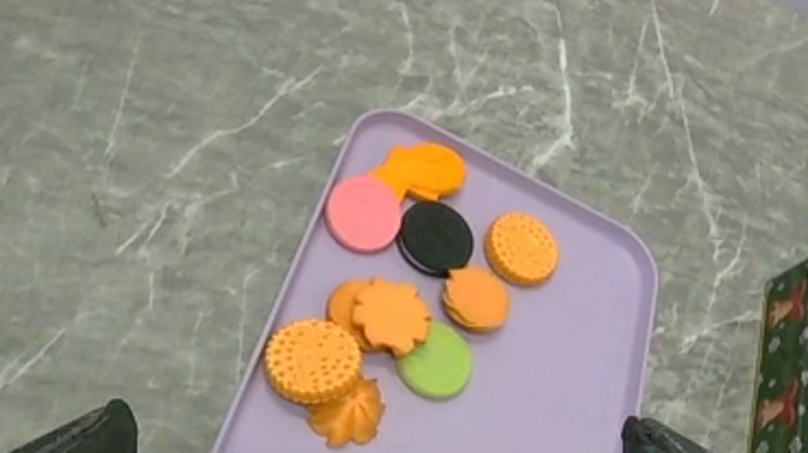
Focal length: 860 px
Toward which side of the frame must the orange cookie at pixel [312, 358] be moved to get to the black cookie at pixel [434, 238]? Pick left or right.
a) right
b) left
a

Relative to the photo, should the orange cookie at pixel [312, 358] be pushed down or up so it arrives at the black cookie at pixel [434, 238]?
a) down
b) up
b

Is the black cookie at pixel [434, 238] more than 0.06 metres in width?
a) Yes
b) No
b

With the gripper camera view in mind, would the orange cookie at pixel [312, 358] be wider than 0.09 metres?
a) Yes
b) No
b

